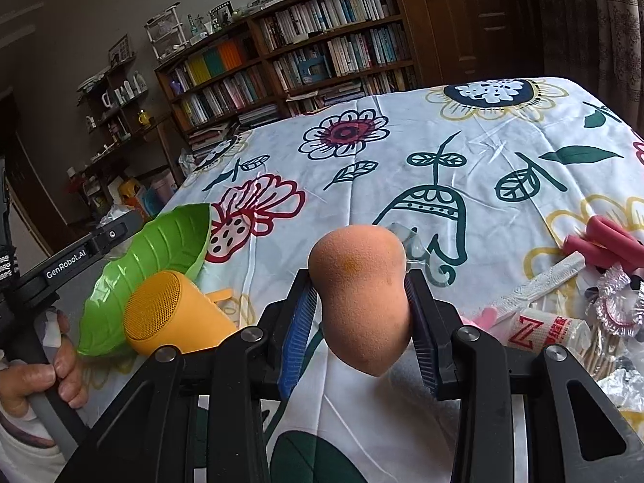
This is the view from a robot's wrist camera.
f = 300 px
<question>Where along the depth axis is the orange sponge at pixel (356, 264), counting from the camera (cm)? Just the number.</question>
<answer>10.1</answer>
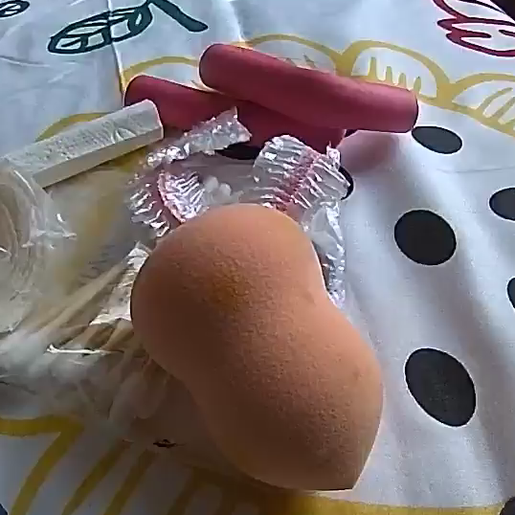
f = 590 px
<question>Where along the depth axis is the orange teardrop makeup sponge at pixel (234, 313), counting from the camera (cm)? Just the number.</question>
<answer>9.9</answer>
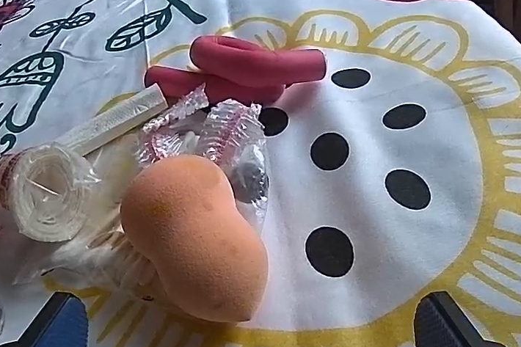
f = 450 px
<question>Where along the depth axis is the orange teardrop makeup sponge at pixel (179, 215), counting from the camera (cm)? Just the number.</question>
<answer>13.2</answer>
